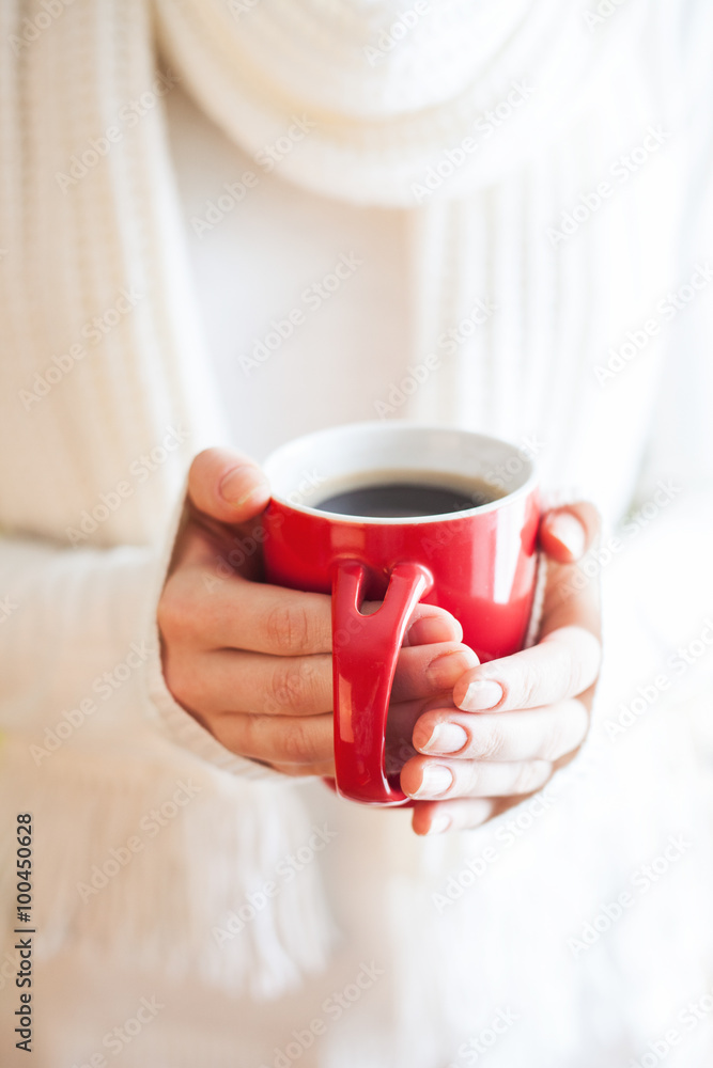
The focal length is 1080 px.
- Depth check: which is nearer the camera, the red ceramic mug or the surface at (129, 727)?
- Going with the red ceramic mug.
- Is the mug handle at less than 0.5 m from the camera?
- Yep
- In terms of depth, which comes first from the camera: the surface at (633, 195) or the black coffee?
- The black coffee is closest.
